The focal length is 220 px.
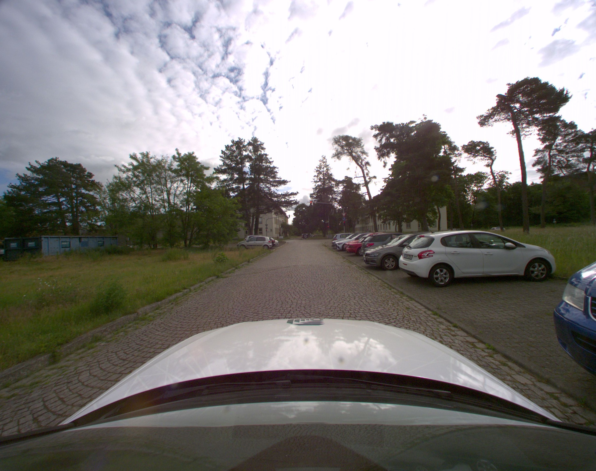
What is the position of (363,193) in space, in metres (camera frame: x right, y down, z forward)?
(11.74, -7.68, 42.94)

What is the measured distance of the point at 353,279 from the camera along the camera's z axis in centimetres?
722

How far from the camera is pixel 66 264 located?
531 inches

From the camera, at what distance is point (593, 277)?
6.70 feet

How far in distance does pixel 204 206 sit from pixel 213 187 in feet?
6.77

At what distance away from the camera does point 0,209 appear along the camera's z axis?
150 feet

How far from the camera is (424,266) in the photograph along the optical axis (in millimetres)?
6130

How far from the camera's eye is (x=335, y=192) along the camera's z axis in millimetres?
69302

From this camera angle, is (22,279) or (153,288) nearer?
(153,288)

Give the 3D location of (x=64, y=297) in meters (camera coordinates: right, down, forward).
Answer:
(-5.24, 1.39, 4.92)

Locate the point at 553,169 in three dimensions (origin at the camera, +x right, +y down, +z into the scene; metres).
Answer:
(52.11, -13.17, 46.26)

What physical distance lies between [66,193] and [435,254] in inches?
2481

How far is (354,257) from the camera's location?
46.4 ft

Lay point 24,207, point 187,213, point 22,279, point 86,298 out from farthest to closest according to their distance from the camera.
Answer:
point 24,207, point 187,213, point 22,279, point 86,298

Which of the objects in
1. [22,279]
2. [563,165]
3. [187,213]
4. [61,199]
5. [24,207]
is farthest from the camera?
[61,199]

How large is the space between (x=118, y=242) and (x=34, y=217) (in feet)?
120

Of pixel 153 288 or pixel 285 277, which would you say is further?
pixel 285 277

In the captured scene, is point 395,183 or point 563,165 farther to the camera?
point 563,165

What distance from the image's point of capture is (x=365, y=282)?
6872mm

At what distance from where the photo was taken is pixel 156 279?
7.38 m

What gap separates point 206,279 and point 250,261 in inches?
226

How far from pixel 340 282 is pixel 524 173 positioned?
30449mm

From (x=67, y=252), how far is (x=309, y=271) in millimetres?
19629
